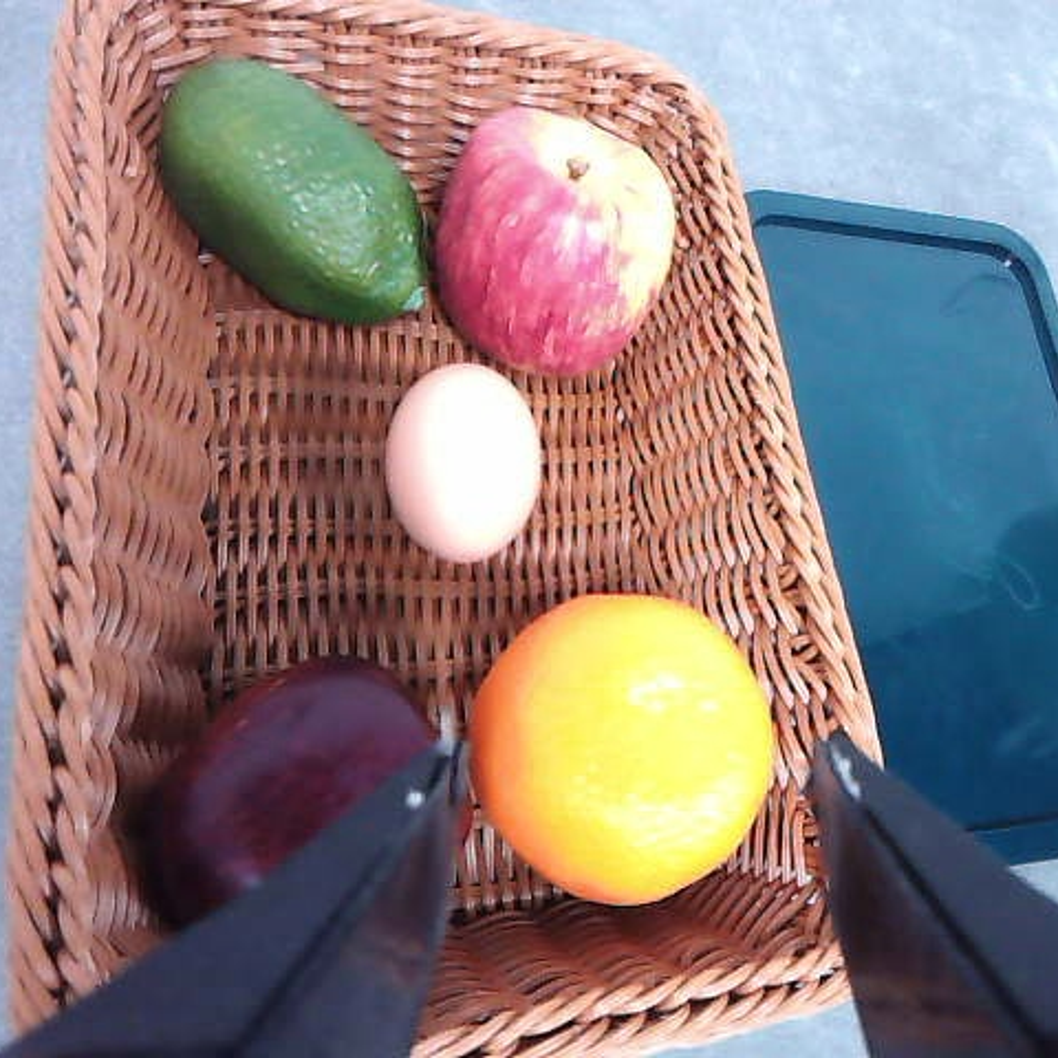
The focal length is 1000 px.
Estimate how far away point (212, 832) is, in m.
0.202
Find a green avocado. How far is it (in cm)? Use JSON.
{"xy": [289, 188], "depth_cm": 27.2}
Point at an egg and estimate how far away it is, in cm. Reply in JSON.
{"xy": [466, 461], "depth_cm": 27.0}
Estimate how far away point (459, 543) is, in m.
0.272
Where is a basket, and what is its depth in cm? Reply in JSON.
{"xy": [126, 549], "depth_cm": 23.2}
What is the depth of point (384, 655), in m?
0.283
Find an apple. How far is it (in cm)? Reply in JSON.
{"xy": [554, 239], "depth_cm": 27.7}
